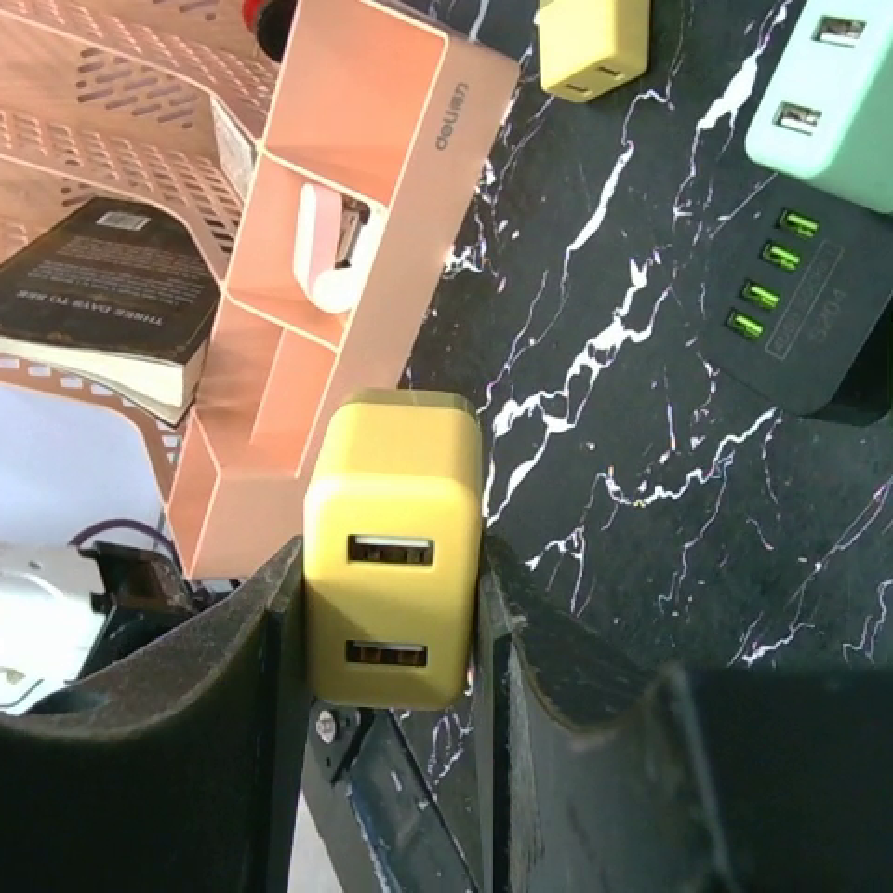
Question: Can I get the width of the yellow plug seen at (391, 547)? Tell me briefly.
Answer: About 2.6 centimetres across.

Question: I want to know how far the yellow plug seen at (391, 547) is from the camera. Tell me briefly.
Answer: About 12.1 centimetres.

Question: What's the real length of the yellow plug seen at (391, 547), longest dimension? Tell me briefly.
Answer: 5.3 centimetres, roughly.

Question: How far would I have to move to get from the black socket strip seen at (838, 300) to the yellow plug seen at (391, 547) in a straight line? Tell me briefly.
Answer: Close to 15.8 centimetres.

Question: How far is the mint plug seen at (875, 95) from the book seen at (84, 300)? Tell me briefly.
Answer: roughly 42.7 centimetres

